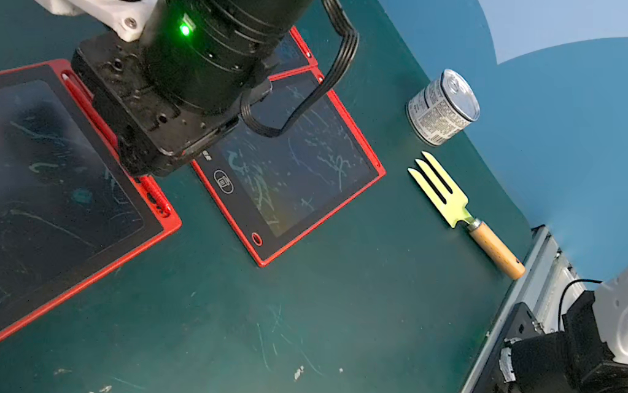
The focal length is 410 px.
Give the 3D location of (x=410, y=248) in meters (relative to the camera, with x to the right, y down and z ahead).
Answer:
(0.101, 0.054, 0.446)

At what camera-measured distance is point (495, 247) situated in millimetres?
521

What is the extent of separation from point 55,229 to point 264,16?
0.178m

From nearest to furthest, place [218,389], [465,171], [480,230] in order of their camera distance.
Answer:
[218,389]
[480,230]
[465,171]

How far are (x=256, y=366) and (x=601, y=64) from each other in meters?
0.573

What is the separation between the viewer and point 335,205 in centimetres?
40.1

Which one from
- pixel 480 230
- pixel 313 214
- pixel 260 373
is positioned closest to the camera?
pixel 260 373

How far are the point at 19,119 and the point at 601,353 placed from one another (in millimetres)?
484

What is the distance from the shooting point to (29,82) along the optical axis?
0.878 ft

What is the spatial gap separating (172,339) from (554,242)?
609mm

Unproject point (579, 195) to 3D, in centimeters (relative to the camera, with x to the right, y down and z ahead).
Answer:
(38.7, 0.0, 62.8)

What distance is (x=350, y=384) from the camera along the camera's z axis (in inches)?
12.95

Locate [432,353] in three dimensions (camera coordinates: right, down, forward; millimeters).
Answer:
(113, 143, 402)

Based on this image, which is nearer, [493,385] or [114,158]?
[114,158]

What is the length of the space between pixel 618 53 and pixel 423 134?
265 millimetres

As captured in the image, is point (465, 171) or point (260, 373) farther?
point (465, 171)

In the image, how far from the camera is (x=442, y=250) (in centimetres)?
48.0

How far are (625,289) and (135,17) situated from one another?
405 millimetres

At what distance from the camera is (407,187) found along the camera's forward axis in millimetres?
490

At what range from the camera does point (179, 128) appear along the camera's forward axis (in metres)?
0.198

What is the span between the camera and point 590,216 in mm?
631

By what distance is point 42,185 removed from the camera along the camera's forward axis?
247 millimetres
